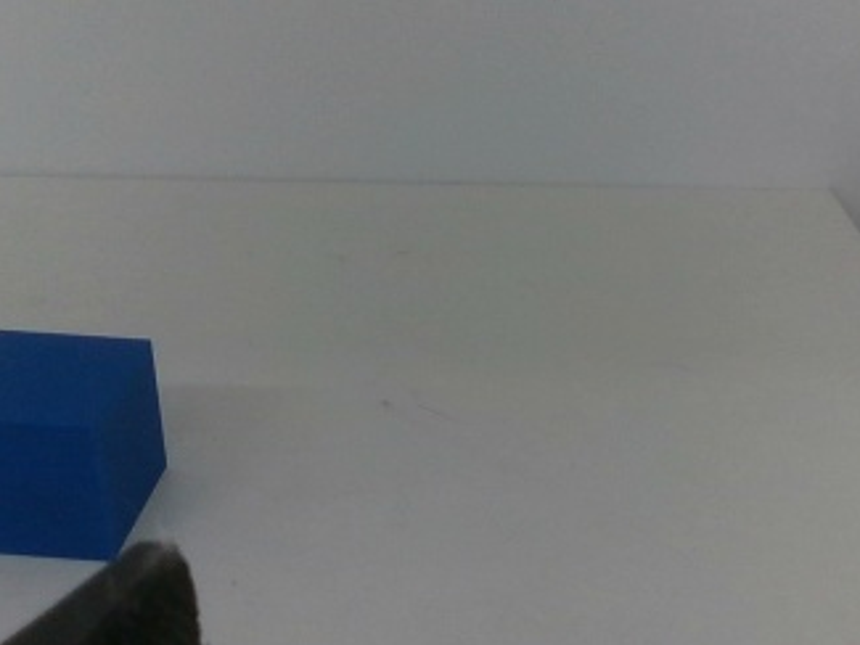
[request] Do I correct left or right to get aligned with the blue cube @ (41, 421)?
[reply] left
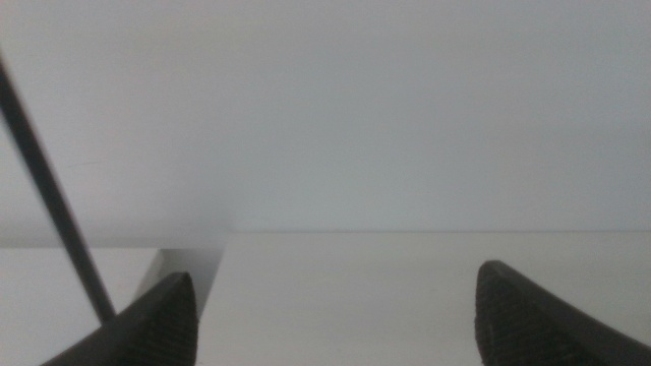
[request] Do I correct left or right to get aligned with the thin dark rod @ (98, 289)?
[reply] left
